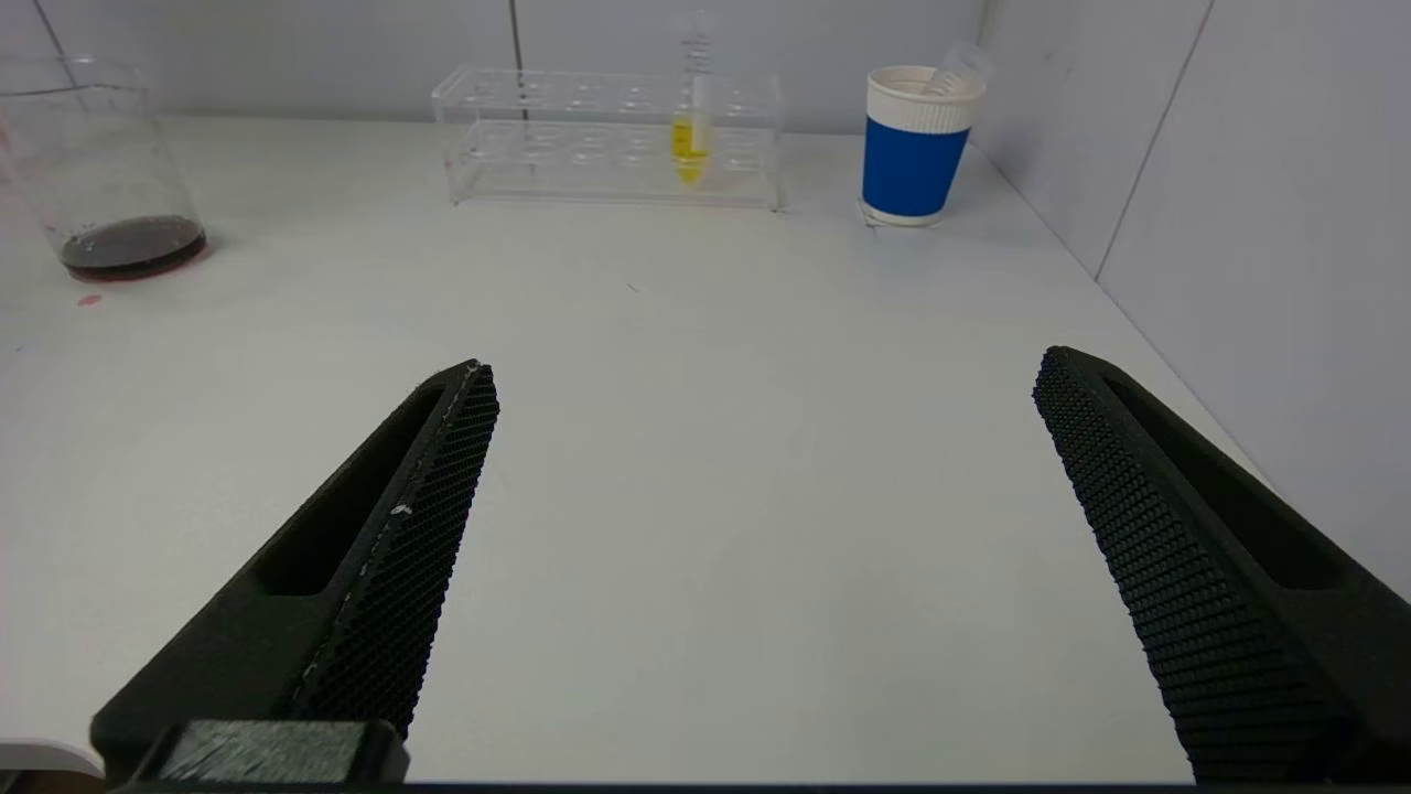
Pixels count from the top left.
> What is the maximum extent of the blue paper cup at pixel (918, 122)?
4.3 inches.
> I'm curious how wide the blue paper cup at pixel (918, 122) is.
2.5 inches.
